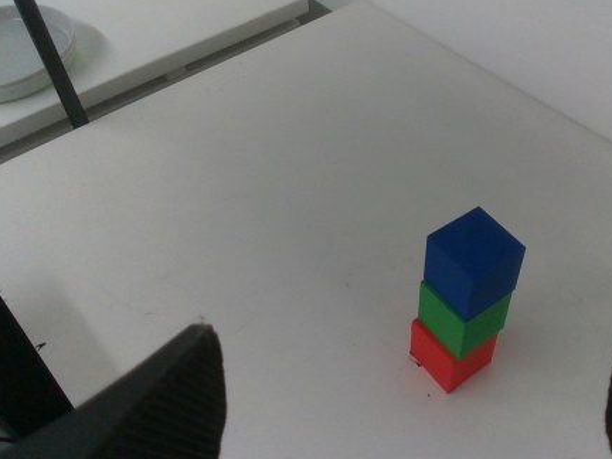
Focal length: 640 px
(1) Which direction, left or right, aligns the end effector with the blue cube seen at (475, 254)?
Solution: right
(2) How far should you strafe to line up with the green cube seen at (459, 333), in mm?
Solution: right: 48 mm
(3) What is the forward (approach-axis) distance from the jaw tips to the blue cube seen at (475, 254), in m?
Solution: 0.293 m
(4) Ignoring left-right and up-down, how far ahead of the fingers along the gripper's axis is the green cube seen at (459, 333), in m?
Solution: 0.306 m
